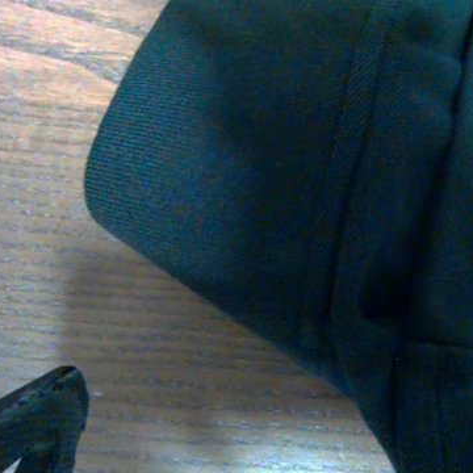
The alignment correction needed for the dark cloth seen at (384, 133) in the gripper frame is 0.03 metres right and 0.05 metres up.
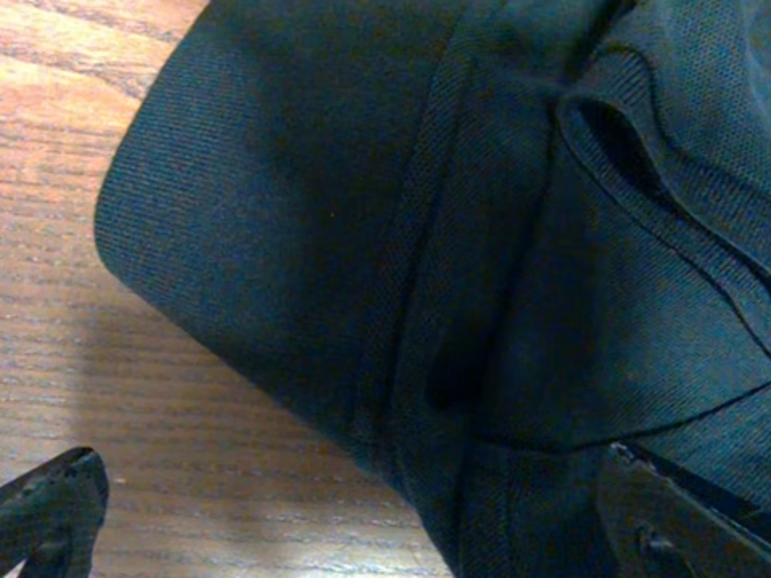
The alignment correction needed for the dark cloth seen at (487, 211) in the gripper frame is 0.03 metres right and 0.04 metres up.
